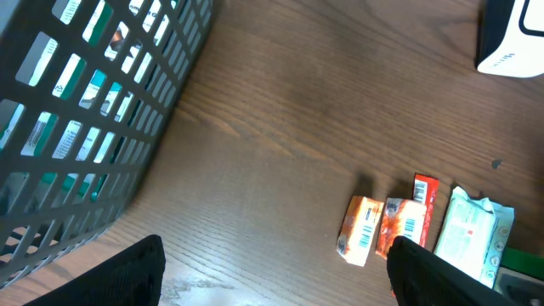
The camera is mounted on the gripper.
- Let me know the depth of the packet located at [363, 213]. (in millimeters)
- 308 millimeters.
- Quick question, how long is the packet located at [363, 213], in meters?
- 0.073 meters.
